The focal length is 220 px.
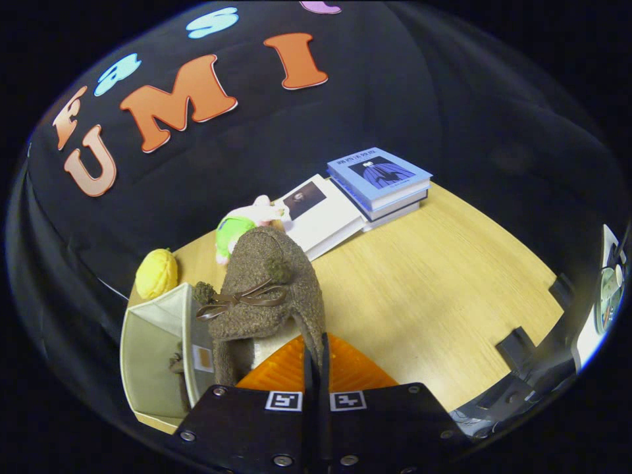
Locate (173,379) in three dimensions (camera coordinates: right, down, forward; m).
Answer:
(-0.283, 0.315, 0.256)

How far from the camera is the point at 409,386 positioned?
61 millimetres

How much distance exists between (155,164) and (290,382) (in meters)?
0.774

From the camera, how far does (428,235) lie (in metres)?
0.401

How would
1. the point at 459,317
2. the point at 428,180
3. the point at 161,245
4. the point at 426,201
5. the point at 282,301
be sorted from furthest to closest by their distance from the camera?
the point at 161,245 → the point at 426,201 → the point at 428,180 → the point at 459,317 → the point at 282,301

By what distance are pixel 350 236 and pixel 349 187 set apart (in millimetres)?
128

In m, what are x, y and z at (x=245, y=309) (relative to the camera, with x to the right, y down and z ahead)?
(-0.047, 0.055, 0.132)

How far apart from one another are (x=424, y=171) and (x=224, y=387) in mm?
502

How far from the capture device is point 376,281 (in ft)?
1.178

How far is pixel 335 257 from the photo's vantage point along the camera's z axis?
43.6 cm

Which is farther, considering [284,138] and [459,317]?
[284,138]

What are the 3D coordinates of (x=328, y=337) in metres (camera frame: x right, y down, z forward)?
(0.008, 0.076, 0.128)

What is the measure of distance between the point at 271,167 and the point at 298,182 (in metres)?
0.117

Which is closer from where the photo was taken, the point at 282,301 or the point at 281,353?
the point at 281,353

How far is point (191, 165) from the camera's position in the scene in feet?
1.913

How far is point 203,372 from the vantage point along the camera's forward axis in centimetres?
17.9

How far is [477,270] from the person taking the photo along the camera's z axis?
29.8 cm

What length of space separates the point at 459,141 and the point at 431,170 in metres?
0.230

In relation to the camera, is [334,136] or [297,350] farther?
[334,136]

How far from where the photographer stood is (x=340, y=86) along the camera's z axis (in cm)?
53.6

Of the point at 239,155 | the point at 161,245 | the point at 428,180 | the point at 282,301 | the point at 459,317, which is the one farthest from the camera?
the point at 161,245

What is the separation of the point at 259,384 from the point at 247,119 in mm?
706

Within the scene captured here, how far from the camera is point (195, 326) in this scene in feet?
0.745
